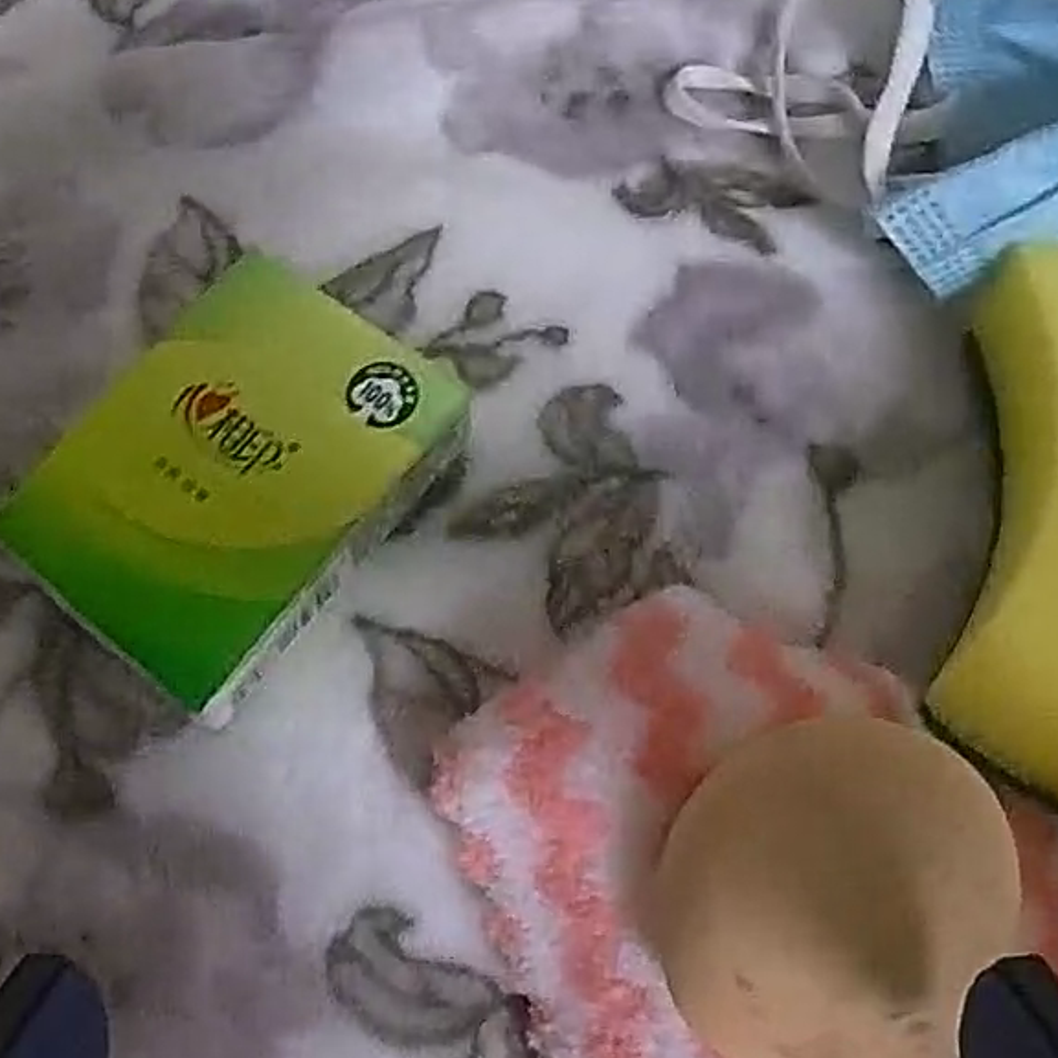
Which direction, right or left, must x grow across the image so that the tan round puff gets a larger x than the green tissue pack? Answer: right
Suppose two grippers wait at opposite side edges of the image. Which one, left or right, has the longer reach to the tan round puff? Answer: left
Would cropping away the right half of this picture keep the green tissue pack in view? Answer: yes
